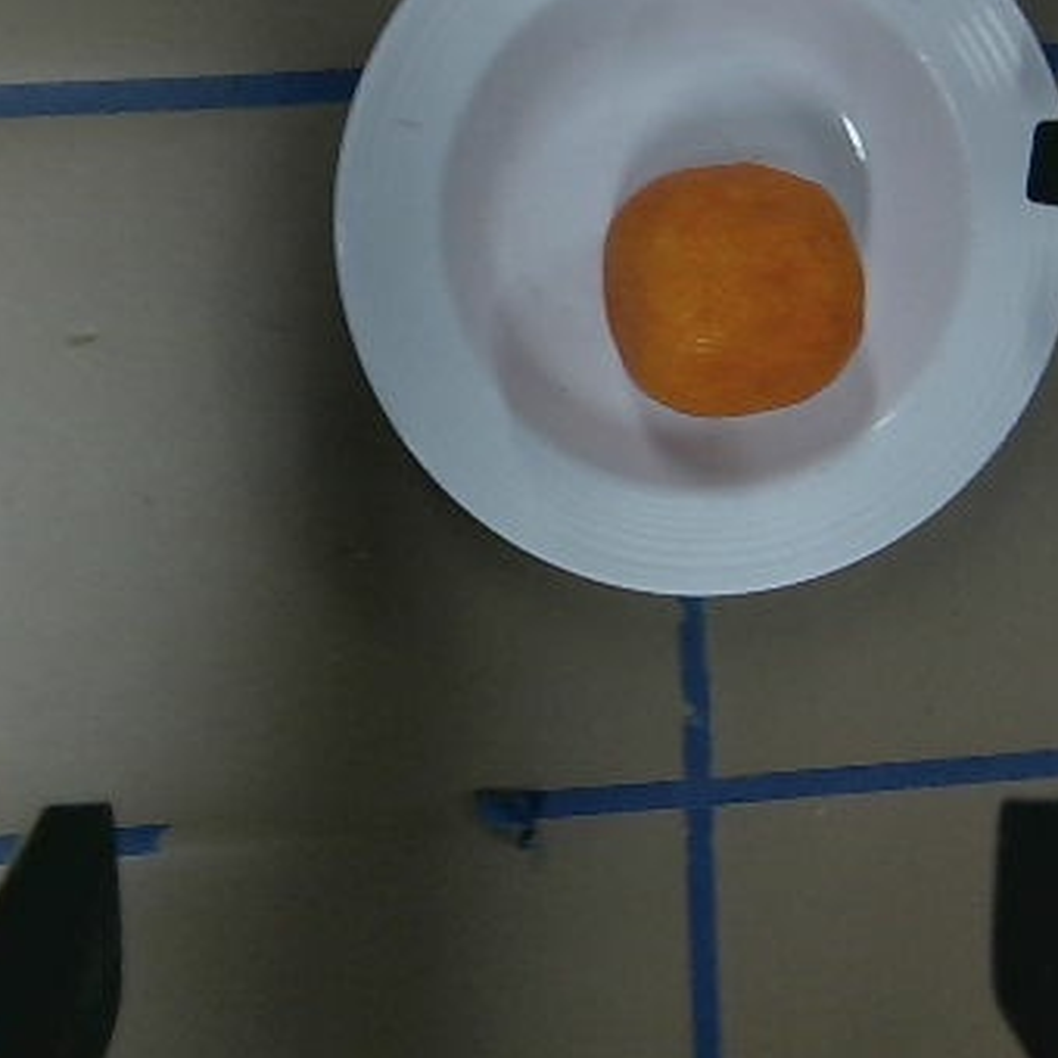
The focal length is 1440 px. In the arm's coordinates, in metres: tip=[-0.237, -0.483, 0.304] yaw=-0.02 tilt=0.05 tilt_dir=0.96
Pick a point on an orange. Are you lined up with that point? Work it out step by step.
Orange: pixel (729, 262)
Where the gripper would land: (457, 446)
Offset right in the image ≈ 0.075 m
Offset up in the image ≈ 0.055 m
Image right, in the arm's axes = (cos(yaw), sin(yaw)) = (cos(-0.02), sin(-0.02)) = (1.000, -0.020)
Image up, in the arm's axes = (-sin(yaw), cos(yaw)) = (0.020, 1.000)
Move = offset right * image right + offset up * image up = 0.075 * (1.000, -0.020) + 0.055 * (0.020, 1.000) = (0.076, 0.053) m
New position = tip + move = (-0.237, -0.483) + (0.076, 0.053) = (-0.161, -0.430) m
Distance to move = sqrt(0.076^2 + 0.053^2) = 0.093 m
Lined up (within 0.02 m)? 0.093 >= 0.02, so no
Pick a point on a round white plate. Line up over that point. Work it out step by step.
Round white plate: pixel (676, 4)
Where the gripper would land: (457, 446)
Offset right in the image ≈ 0.068 m
Offset up in the image ≈ 0.130 m
Image right, in the arm's axes = (cos(yaw), sin(yaw)) = (cos(-0.02), sin(-0.02)) = (1.000, -0.020)
Image up, in the arm's axes = (-sin(yaw), cos(yaw)) = (0.020, 1.000)
Move = offset right * image right + offset up * image up = 0.068 * (1.000, -0.020) + 0.130 * (0.020, 1.000) = (0.071, 0.129) m
New position = tip + move = (-0.237, -0.483) + (0.071, 0.129) = (-0.166, -0.354) m
Distance to move = sqrt(0.071^2 + 0.129^2) = 0.147 m
Lined up already (within 0.02 m)? 0.147 >= 0.02, so no
